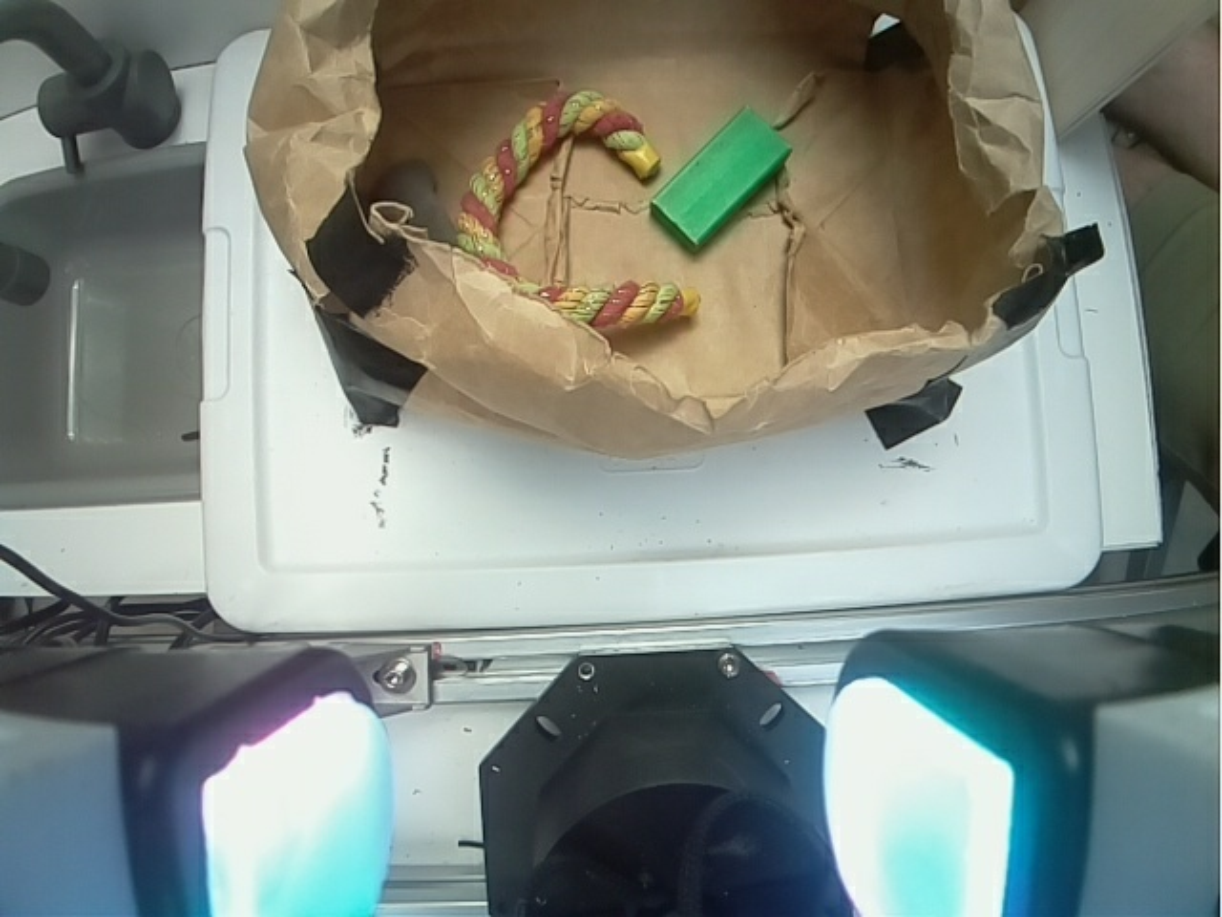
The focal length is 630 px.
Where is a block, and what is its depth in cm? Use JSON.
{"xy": [718, 176], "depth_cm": 27.1}
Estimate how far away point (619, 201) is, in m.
0.29
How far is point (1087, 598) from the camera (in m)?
0.27
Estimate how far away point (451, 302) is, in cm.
16.5
